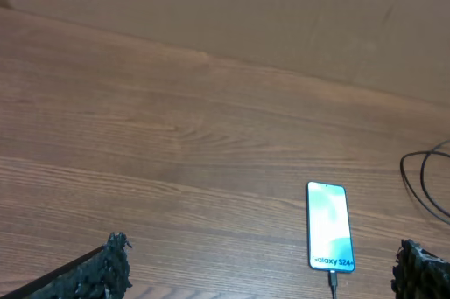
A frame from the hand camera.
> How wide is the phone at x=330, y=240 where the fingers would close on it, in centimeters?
7.5 centimeters or so.
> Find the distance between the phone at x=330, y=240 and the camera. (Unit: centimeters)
47.1 centimeters or so.
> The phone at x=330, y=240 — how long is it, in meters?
Best guess, 0.154 meters.
